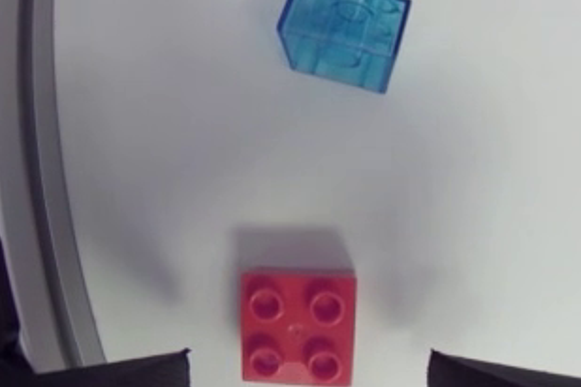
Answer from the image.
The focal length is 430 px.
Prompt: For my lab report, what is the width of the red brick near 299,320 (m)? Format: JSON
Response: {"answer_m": 0.032}

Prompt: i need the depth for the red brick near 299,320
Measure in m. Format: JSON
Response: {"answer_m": 0.115}

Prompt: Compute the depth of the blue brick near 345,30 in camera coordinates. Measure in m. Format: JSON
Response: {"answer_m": 0.098}

